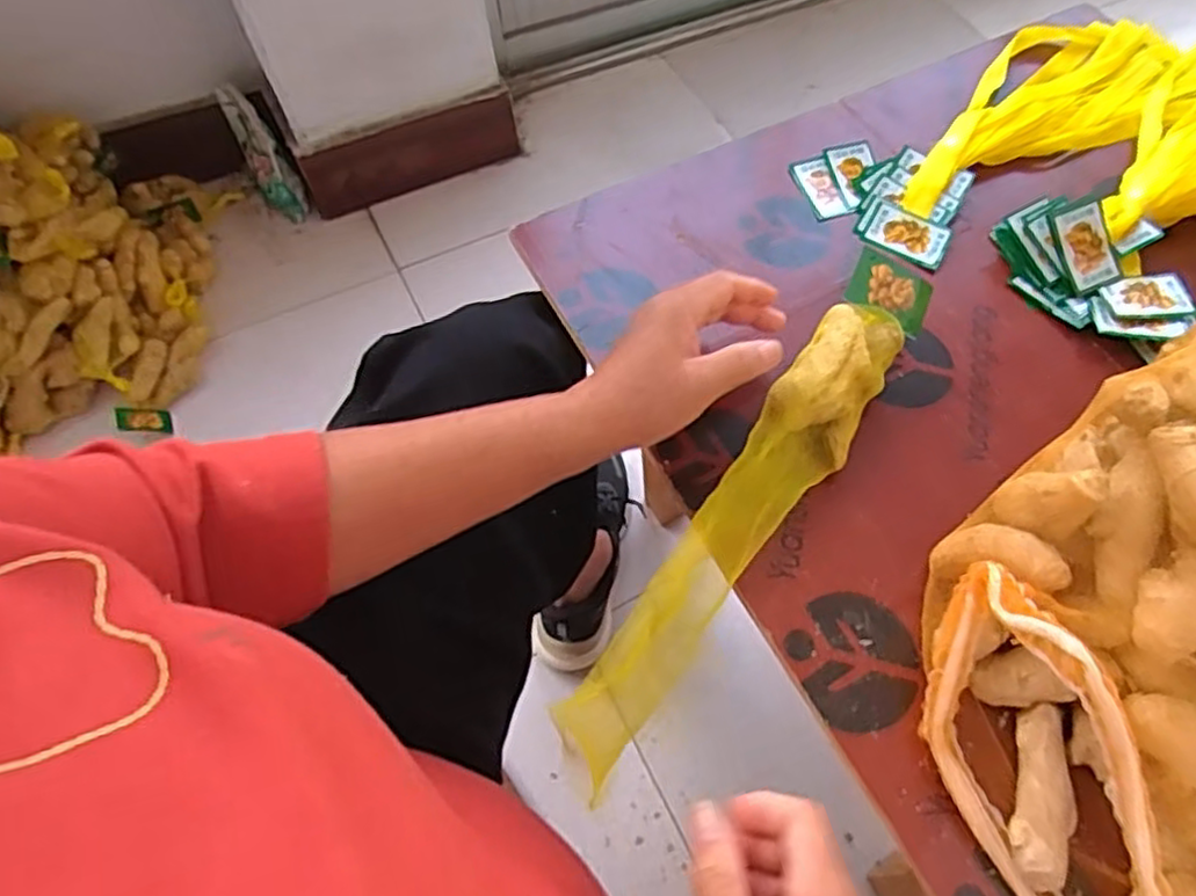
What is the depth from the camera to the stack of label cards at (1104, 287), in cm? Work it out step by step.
Edge pixels: (1014, 211), (1189, 328)
Actual size parallel to the image plane ≈ 15.1 cm
Size in pixels = √((1189 - 1014)² + (328 - 211)²) = 211 px
Focal length ≈ 770 px
Distance = focal length · actual size / size in pixels = 770 · 15.1 / 211 = 55.1 cm
